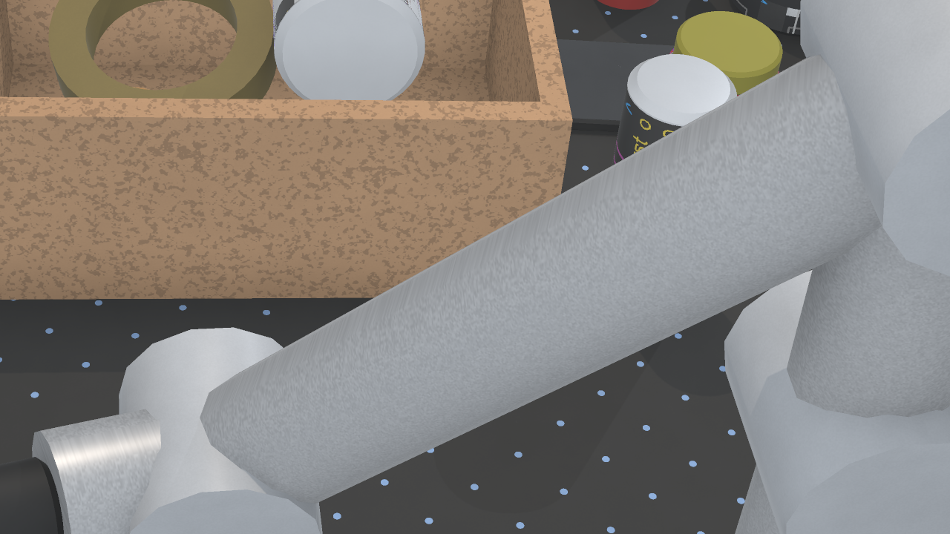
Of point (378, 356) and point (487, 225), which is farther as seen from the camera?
point (487, 225)

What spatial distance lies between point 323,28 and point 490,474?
0.23 metres

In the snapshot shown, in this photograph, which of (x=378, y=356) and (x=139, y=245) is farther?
(x=139, y=245)

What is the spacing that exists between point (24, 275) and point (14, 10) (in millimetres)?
189

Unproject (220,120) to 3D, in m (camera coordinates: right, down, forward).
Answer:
(-0.118, -0.068, 0.839)

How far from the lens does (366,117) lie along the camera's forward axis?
0.85 m

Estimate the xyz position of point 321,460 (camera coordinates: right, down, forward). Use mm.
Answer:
(-58, 74, 688)

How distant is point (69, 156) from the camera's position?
0.85 meters

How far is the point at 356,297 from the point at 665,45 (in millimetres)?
282

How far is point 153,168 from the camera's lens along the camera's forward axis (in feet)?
2.81

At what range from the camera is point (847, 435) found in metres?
0.61

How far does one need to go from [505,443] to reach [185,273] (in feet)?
0.60

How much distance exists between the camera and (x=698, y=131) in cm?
58.3

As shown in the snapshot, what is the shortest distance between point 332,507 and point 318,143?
6.73 inches

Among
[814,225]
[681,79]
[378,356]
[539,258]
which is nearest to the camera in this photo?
[814,225]

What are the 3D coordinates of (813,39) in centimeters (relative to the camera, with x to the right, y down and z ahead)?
(10.6, -7.1, 56.5)

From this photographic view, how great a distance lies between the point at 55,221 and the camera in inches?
34.39

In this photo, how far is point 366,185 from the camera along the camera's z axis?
875mm

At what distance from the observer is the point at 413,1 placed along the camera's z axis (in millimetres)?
886

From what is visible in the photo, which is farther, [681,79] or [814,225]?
[681,79]

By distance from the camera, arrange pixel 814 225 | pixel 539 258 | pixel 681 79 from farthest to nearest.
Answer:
pixel 681 79, pixel 539 258, pixel 814 225

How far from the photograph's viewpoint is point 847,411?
2.026 ft

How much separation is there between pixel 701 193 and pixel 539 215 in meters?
0.07
